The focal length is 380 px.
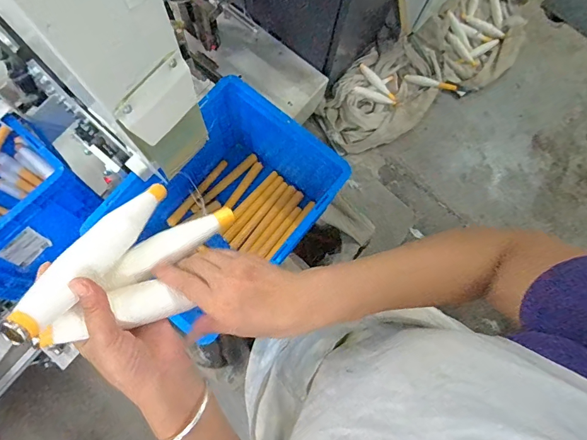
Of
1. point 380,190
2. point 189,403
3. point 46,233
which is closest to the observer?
point 189,403

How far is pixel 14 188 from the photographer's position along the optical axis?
2.911ft

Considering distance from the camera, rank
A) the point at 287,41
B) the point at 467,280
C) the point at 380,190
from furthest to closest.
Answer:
the point at 380,190 > the point at 287,41 > the point at 467,280

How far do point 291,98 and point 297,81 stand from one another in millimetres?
59

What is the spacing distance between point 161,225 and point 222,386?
46.5cm

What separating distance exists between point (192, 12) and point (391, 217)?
0.99m

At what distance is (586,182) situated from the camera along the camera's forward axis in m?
1.58

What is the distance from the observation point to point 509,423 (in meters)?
0.24

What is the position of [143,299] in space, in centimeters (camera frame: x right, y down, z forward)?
(-14.4, 7.6, 35.6)

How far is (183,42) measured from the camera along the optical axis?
1119 mm

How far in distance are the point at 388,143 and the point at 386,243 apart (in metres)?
0.39

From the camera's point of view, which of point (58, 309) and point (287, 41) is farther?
point (287, 41)

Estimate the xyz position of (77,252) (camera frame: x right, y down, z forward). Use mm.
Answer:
(-183, 28, 312)

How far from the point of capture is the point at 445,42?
1573 mm

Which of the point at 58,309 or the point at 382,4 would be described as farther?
the point at 382,4

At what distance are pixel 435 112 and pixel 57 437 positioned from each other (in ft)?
6.12

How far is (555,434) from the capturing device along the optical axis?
0.23 m

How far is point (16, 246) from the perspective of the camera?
71.6cm

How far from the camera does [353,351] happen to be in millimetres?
397

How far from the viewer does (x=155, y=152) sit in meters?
0.65

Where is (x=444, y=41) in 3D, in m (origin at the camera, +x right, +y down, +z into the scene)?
(0.602, -0.716, 1.573)

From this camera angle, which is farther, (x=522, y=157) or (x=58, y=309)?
(x=522, y=157)

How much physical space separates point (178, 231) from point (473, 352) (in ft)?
0.93
